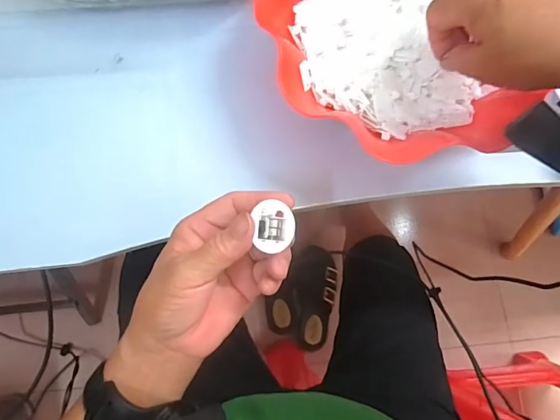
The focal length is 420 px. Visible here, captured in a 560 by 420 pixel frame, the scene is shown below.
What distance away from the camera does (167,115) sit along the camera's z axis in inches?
14.94

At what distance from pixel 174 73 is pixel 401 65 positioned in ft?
0.64

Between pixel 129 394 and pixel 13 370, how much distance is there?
3.144 feet

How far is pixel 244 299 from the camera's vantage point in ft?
0.98

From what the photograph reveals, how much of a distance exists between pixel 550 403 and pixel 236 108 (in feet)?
3.42

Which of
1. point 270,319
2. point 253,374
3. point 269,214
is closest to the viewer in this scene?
point 269,214

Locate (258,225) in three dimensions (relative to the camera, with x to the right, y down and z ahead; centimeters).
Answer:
(-1.3, 1.0, 25.6)

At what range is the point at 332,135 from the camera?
1.182 feet

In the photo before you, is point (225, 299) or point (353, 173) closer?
point (225, 299)

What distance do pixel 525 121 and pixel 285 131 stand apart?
0.590 ft

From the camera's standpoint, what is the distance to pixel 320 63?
337 millimetres

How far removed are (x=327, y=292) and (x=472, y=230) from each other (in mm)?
393

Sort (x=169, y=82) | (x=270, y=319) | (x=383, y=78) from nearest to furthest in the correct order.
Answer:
1. (x=383, y=78)
2. (x=169, y=82)
3. (x=270, y=319)

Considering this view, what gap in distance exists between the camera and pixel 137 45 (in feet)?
1.24

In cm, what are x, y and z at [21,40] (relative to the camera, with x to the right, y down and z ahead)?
(-22.3, -14.5, 36.6)

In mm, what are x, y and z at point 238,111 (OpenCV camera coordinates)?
(-37, -86, 374)

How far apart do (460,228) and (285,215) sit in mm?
880

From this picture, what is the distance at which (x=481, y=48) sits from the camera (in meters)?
0.27

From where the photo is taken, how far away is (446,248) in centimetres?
104.9

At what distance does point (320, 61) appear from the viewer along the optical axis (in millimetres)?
338

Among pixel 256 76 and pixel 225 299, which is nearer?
pixel 225 299

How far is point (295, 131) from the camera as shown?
1.209 feet

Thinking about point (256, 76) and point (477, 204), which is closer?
point (256, 76)
